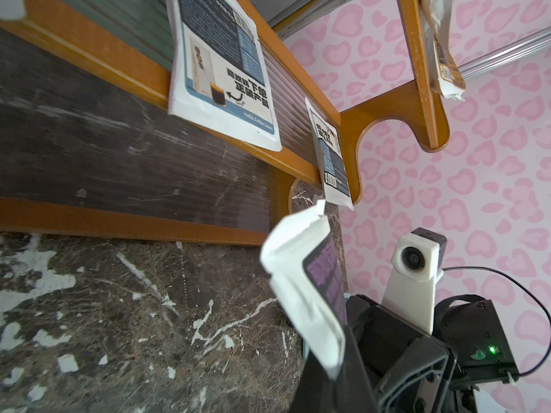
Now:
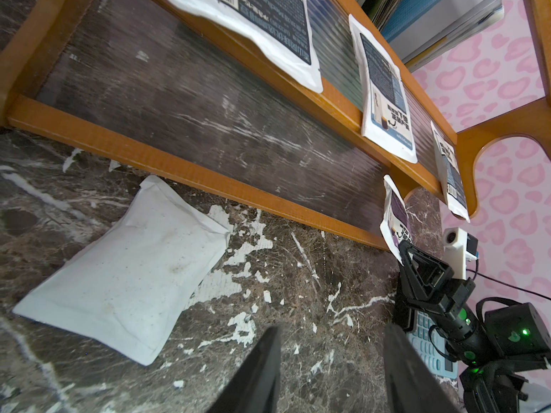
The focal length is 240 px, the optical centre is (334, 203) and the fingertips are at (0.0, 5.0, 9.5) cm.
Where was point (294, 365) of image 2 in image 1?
out of view
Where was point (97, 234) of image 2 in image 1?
out of view
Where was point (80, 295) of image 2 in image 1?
out of view
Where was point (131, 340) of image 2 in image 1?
out of view
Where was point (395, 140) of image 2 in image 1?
[243, 120]
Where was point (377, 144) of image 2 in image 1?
[204, 125]
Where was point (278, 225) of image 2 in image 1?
[87, 248]
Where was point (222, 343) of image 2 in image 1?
out of view
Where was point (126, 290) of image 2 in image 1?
out of view
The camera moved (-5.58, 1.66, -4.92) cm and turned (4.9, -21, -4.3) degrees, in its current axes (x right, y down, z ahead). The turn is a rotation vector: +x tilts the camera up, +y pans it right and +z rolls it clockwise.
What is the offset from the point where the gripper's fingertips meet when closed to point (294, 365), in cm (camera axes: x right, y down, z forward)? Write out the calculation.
Same point in image 1: out of view, so can't triangulate
Estimated depth ≈ 29.1 cm
Right of the camera ≈ -4.8 cm
Down from the camera ≈ 18.4 cm
Offset = (right, down, depth) - fingertips = (-4.8, 18.4, 29.1) - (0.0, 5.0, 9.5) = (-4.8, 13.4, 19.6) cm
Between the fingers? no
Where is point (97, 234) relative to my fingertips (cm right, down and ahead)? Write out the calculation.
Same point in image 1: out of view, so can't triangulate
Estimated depth ≈ 19.5 cm
Right of the camera = (x - centre x) × depth / focal length = (97 - 334) × 19.5 / 240 = -19.3 cm
Down from the camera = (y - centre y) × depth / focal length = (234 - 203) × 19.5 / 240 = 2.5 cm
Offset = (right, down, depth) - fingertips = (-19.3, 2.5, 19.5) - (0.0, 5.0, 9.5) = (-19.3, -2.5, 10.0) cm
Between the fingers? no
